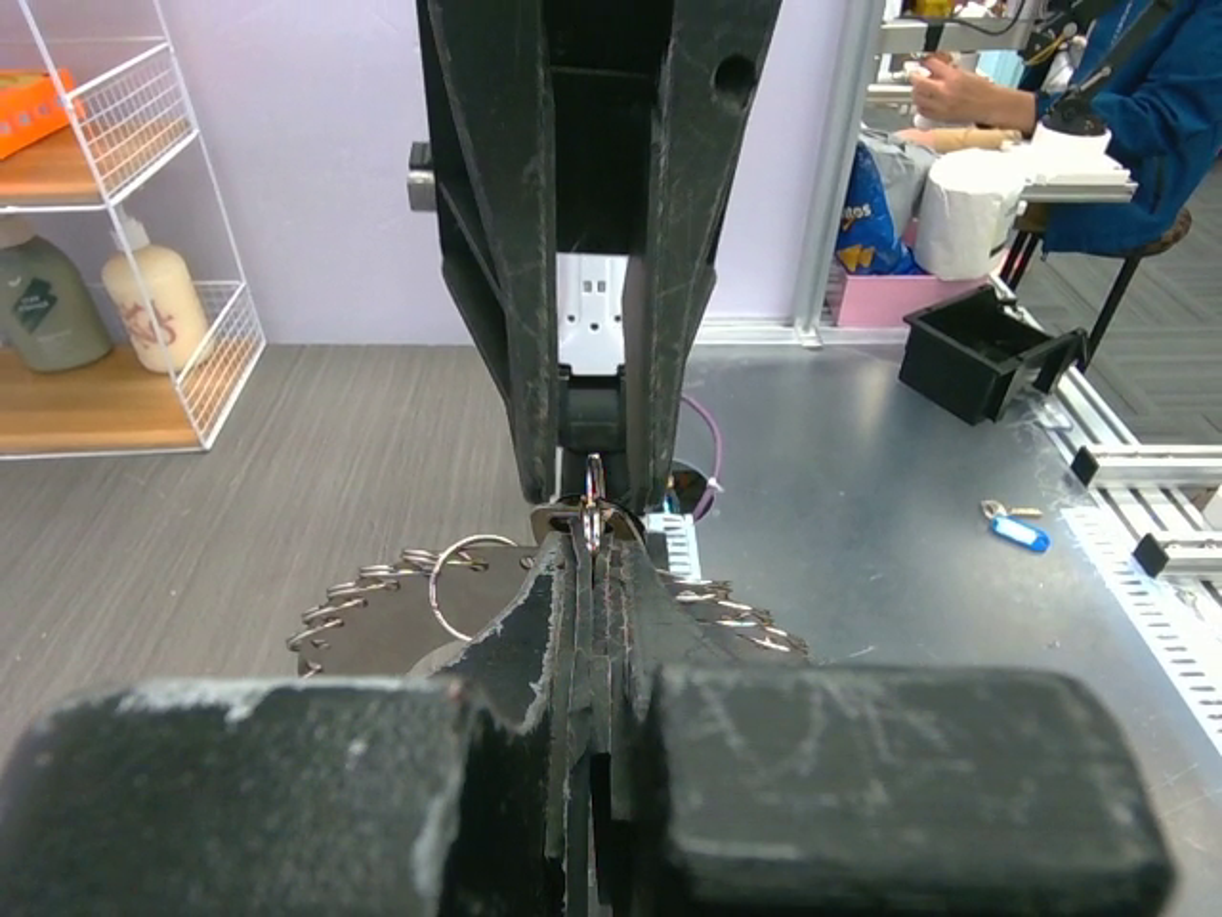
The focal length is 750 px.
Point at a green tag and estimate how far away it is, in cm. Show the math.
Position in the image: (35, 304)
Edge pixels: (21, 324), (49, 285)
Size in the image = √((49 - 21)² + (324 - 285)²) = 48 px
Actual size ≈ 5.0 cm
Depth = focal length × actual size / size in the image = 750 × 5.0 / 48 = 78.1 cm
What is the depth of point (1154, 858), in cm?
3.0
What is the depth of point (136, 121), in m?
0.674
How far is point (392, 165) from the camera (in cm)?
76.7
